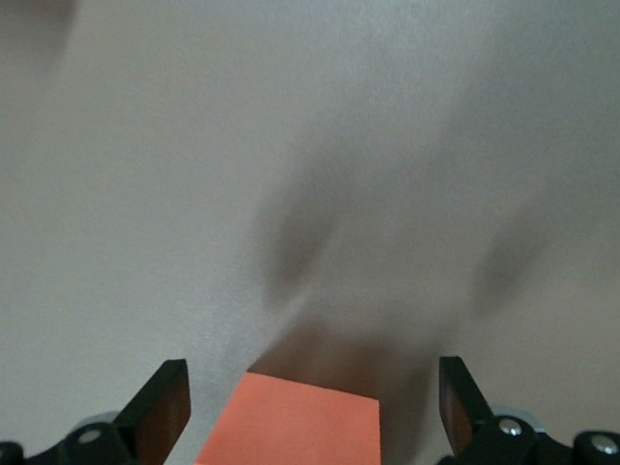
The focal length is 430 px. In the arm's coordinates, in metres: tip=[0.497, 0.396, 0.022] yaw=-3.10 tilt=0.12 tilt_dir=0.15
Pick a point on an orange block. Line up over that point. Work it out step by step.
Orange block: pixel (280, 425)
Where the gripper would land: (325, 335)
Gap right in the image ≈ -0.012 m
Gap up in the image ≈ -0.019 m
Image right, in the arm's axes = (cos(yaw), sin(yaw)) = (cos(-3.10), sin(-3.10)) = (-0.999, -0.042)
Image up, in the arm's axes = (-sin(yaw), cos(yaw)) = (0.042, -0.999)
Move = gap right * image right + gap up * image up = -0.012 * (-0.999, -0.042) + (-0.019) * (0.042, -0.999) = (0.011, 0.019) m
Goal = tip + move = (0.497, 0.396) + (0.011, 0.019) = (0.508, 0.415) m
Distance to move = sqrt(0.011^2 + 0.019^2) = 0.022 m
Already lined up (within 0.02 m)? 0.022 >= 0.02, so no
